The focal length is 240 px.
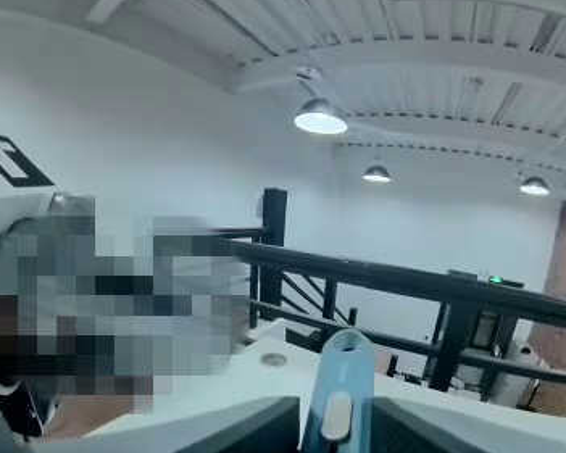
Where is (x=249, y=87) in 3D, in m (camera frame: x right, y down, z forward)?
(-0.491, -1.832, 3.185)

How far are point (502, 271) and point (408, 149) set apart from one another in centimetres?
377.0

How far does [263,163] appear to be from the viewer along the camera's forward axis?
13.595 ft

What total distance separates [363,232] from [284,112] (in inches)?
135.48

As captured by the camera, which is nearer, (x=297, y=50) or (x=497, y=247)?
(x=297, y=50)

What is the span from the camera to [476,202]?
4.570m

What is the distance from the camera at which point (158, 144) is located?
2.681m

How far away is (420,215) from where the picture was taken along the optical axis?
527.7cm

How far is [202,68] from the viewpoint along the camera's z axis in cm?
287.5

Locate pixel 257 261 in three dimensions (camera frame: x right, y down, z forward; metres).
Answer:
(-0.094, 0.125, 0.881)

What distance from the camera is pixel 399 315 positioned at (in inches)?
215.49

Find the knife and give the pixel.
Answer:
(331,434)

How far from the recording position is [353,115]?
433.5 centimetres

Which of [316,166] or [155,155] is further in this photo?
[316,166]

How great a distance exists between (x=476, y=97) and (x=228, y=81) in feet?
10.858

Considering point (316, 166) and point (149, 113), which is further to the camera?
point (316, 166)

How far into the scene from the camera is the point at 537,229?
3.797m

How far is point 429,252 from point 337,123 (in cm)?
444.0
